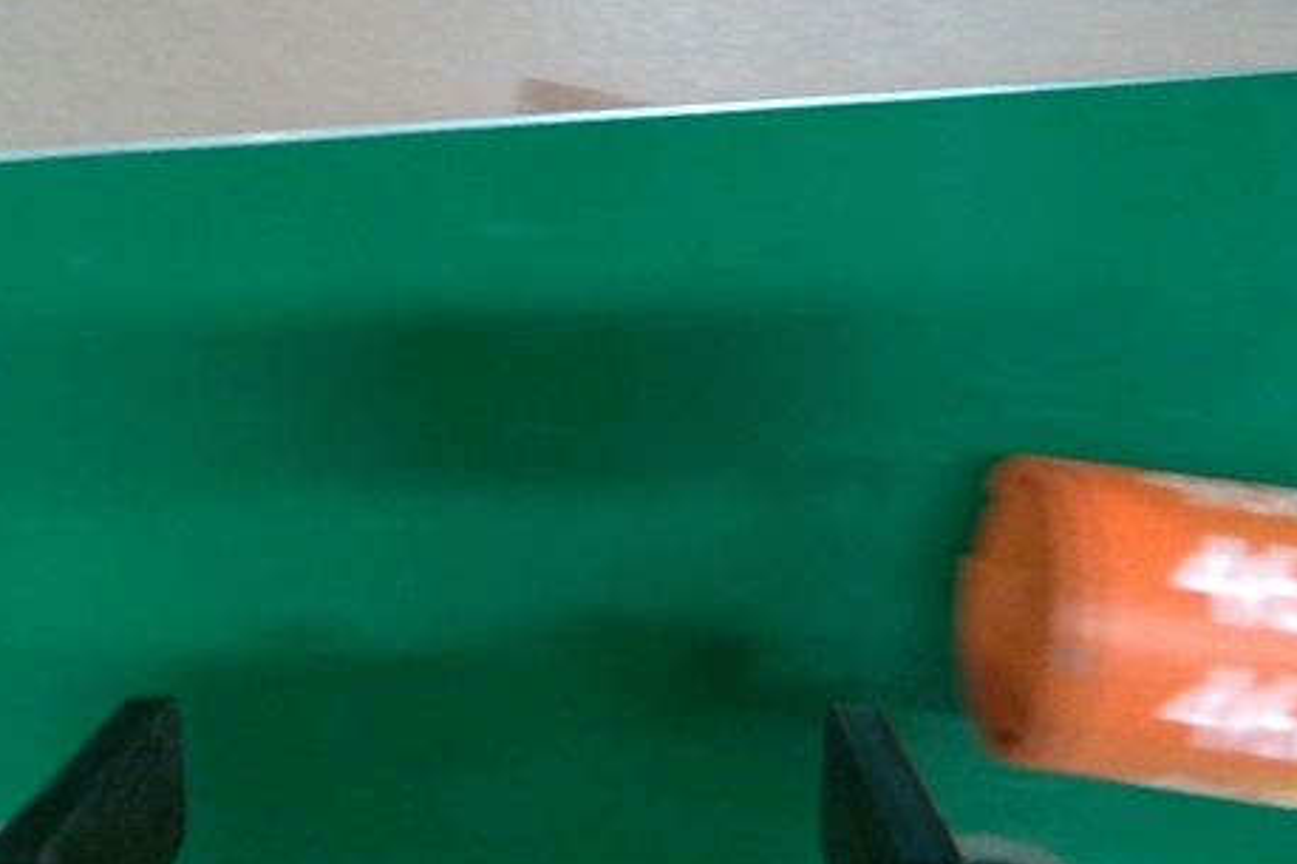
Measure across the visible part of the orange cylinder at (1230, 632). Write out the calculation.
Physical span: about 4.3 cm
Edges: (1208, 792), (1251, 486)
Span in pixels = sqrt((1251 - 1208)^2 + (792 - 486)^2) = 309 px
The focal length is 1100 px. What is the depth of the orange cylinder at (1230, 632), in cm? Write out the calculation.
Depth = focal length * physical span / span in pixels = 1100 * 4.3 / 309 = 15.3 cm
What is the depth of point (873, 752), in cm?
13.2
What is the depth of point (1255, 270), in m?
0.169
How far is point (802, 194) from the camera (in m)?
0.173
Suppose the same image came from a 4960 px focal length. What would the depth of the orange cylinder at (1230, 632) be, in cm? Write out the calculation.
Depth = focal length * physical span / span in pixels = 4960 * 4.3 / 309 = 69.0 cm
